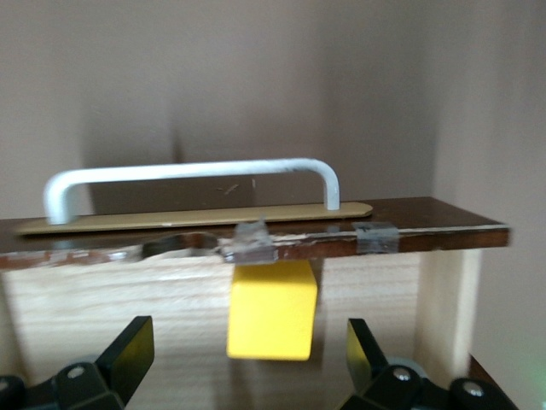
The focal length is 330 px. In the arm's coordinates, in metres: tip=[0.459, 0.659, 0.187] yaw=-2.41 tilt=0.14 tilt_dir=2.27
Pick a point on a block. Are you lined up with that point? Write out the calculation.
Block: pixel (270, 309)
Where the gripper would land: (255, 308)
Gap right in the picture ≈ 0.008 m
Gap up in the picture ≈ -0.002 m
Picture right, in the arm's axes = (cos(yaw), sin(yaw)) = (cos(-2.41), sin(-2.41)) = (-0.744, -0.668)
Picture up, in the arm's axes = (-sin(yaw), cos(yaw)) = (0.668, -0.744)
Move = gap right × picture right + gap up × picture up = 0.008 × (-0.744, -0.668) + (-0.002) × (0.668, -0.744) = (-0.007, -0.004) m
Target = tip + move = (0.459, 0.659) + (-0.007, -0.004) = (0.452, 0.655) m
Length of the move = √((-0.007)² + (-0.004)²) = 0.008 m
Lined up (within 0.02 m)? 0.008 < 0.02, so yes
